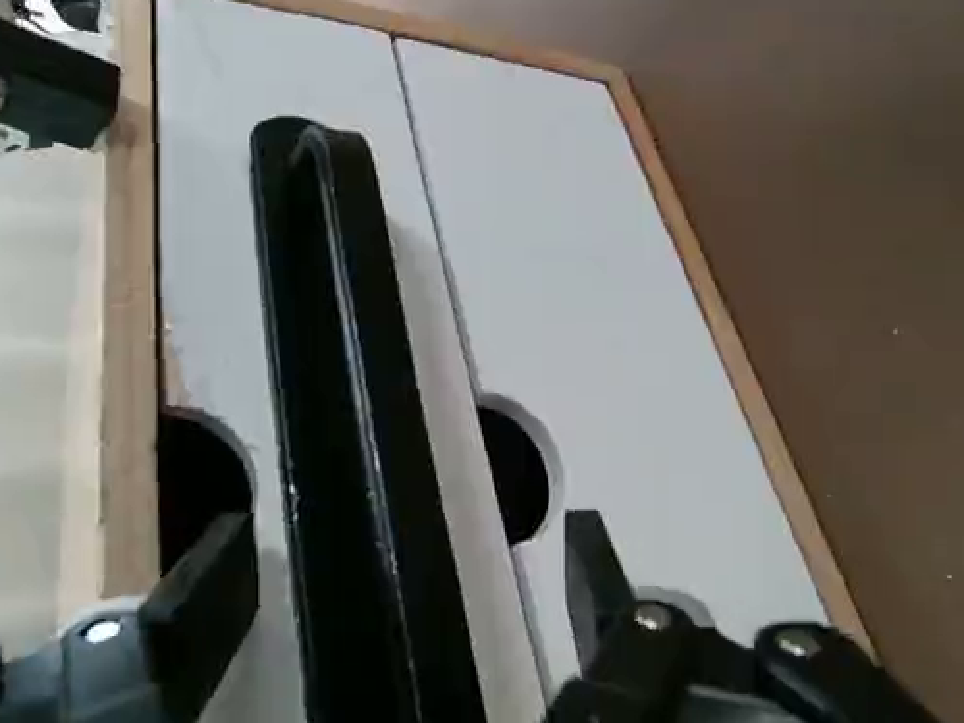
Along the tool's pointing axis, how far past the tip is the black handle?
1.4 cm
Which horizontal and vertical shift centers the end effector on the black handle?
left 1.7 cm and up 1.4 cm
